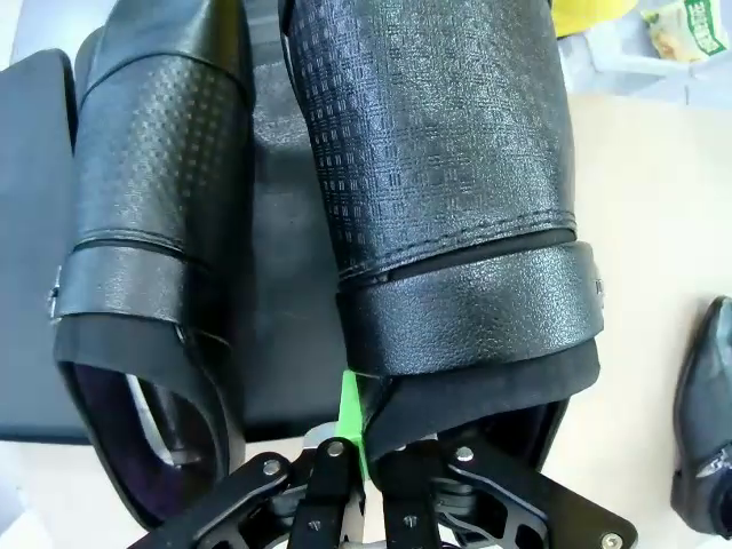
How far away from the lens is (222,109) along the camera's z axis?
5.68 inches

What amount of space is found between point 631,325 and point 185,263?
357 mm

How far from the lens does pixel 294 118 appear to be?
0.606ft

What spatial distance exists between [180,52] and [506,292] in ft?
0.473

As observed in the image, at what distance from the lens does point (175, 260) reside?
125mm

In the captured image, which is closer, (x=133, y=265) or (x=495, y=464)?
(x=495, y=464)

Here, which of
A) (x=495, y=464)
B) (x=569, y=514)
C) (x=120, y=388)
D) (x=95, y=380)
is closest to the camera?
(x=569, y=514)

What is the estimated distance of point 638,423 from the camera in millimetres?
333

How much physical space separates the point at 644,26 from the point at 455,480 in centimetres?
190.8

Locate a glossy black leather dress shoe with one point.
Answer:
(440, 172)

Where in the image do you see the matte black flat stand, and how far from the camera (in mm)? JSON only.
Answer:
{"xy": [29, 251], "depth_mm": 188}

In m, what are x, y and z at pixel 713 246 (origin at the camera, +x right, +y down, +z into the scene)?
(0.356, -0.036, 0.323)

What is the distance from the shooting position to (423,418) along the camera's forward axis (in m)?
0.101

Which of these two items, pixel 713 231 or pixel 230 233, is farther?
pixel 713 231

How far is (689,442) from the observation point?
0.314 meters

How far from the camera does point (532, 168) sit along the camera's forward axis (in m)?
0.097

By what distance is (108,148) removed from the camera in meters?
0.125

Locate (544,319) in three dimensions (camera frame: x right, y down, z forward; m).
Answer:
(0.042, 0.009, 0.093)

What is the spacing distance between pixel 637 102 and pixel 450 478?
378mm
